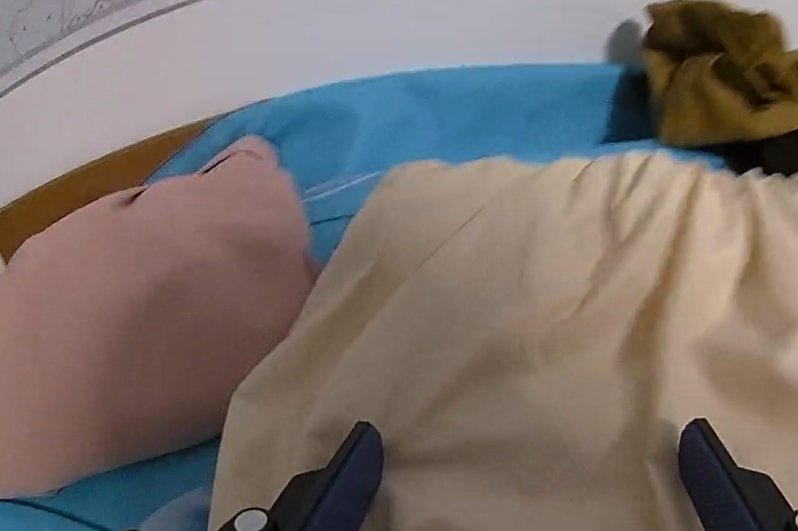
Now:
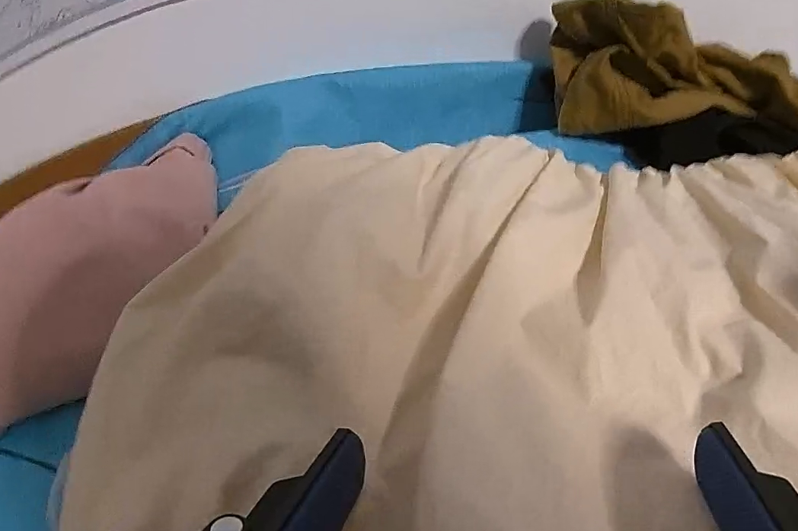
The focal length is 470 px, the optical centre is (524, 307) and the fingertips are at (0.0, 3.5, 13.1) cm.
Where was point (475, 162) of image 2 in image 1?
[630, 179]
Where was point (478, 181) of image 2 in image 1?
[637, 203]
